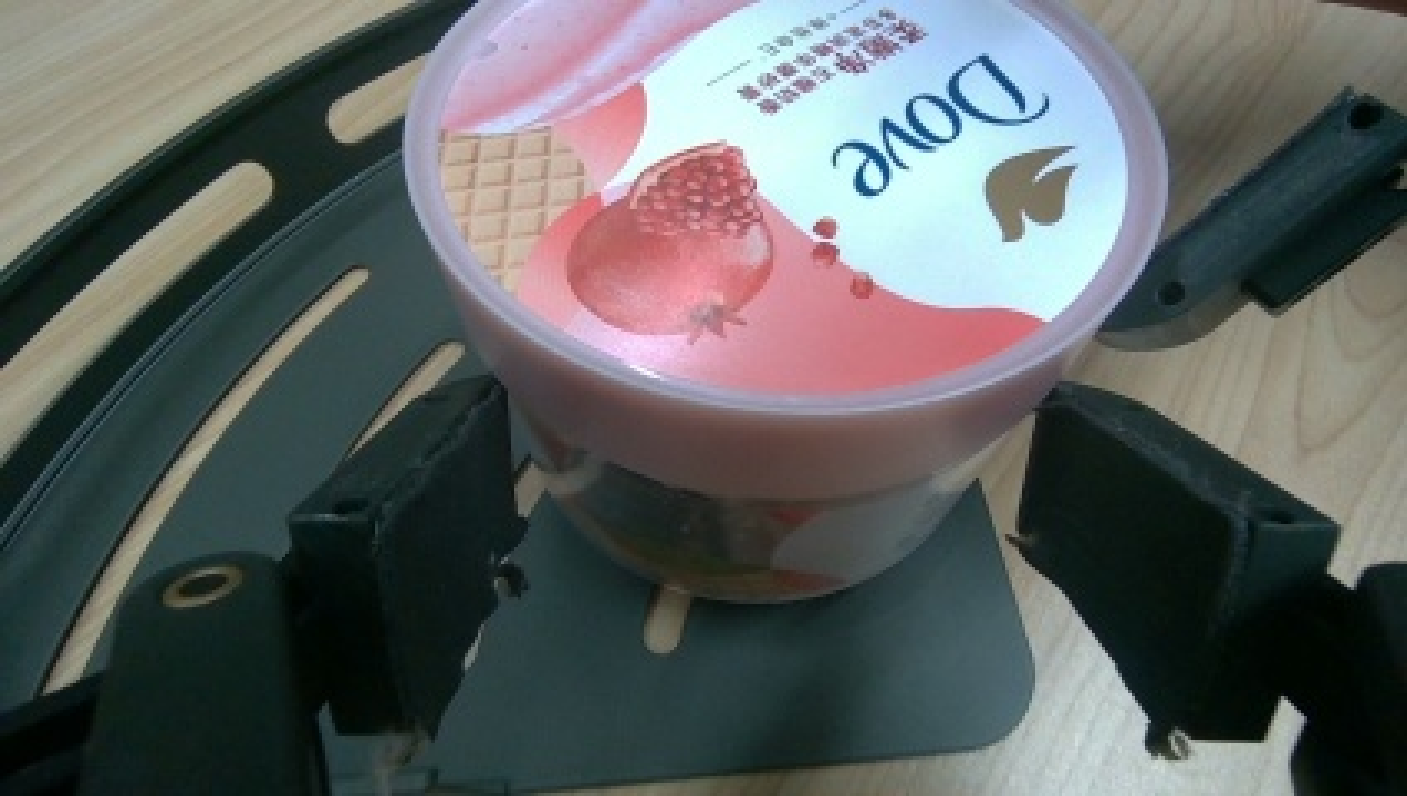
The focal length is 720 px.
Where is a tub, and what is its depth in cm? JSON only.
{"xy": [748, 250], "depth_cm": 7.4}
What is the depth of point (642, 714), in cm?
13.6
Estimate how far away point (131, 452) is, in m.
0.170
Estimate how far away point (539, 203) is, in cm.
7.8
